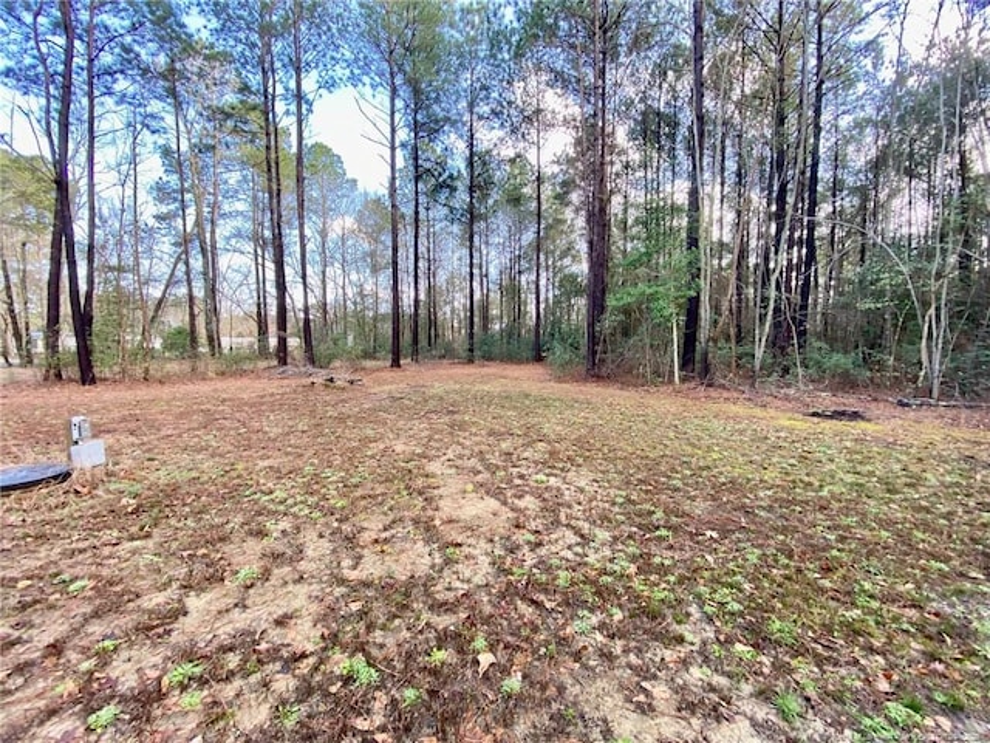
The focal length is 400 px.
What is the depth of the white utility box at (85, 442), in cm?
288.3
